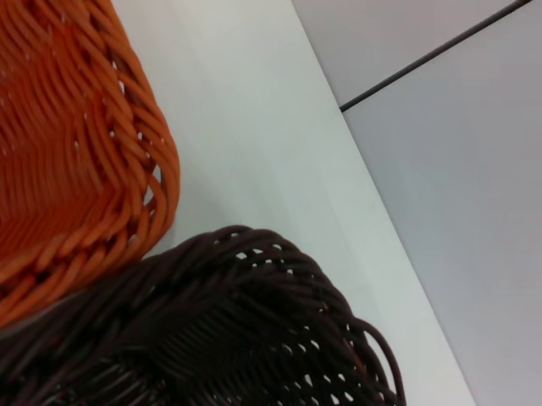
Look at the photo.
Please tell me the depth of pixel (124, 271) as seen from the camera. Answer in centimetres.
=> 13.9 cm
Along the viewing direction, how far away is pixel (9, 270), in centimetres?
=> 12.1 cm
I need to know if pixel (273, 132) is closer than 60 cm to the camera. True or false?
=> true
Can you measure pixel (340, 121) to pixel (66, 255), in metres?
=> 0.240 m
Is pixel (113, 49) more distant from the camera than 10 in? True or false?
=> false
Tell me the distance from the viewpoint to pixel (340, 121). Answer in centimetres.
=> 33.9 cm
